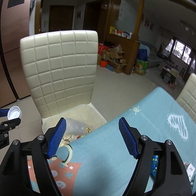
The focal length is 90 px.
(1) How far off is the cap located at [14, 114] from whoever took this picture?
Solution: 145 millimetres
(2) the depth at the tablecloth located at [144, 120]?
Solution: 276 millimetres
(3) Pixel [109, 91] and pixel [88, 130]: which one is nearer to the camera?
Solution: Pixel [88, 130]
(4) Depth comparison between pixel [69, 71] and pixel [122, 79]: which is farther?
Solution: Pixel [122, 79]
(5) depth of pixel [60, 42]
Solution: 340 millimetres
